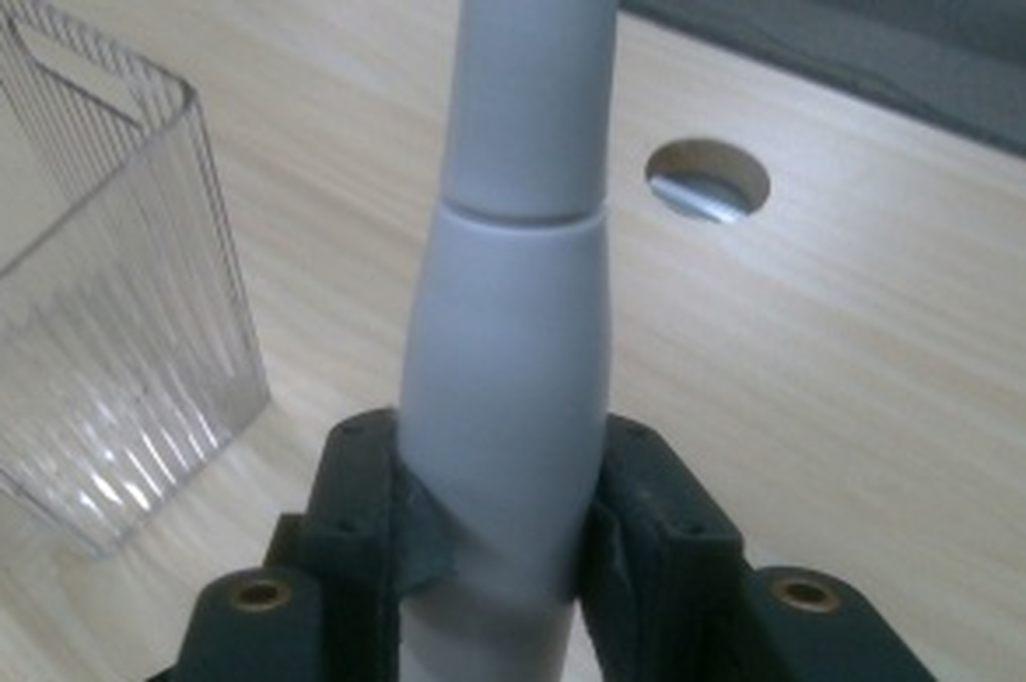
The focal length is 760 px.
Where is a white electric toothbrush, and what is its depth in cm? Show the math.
Position in the image: (502, 414)
Edge pixels: (400, 417), (603, 421)
Span in pixels = √((603 − 400)² + (421 − 417)²) = 203 px
True span ≈ 2.3 cm
Distance from the camera = focal length × true span / span in pixels = 760 × 2.3 / 203 = 8.6 cm
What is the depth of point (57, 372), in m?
0.17
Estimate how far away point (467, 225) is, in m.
0.08
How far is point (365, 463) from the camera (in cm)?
8.8
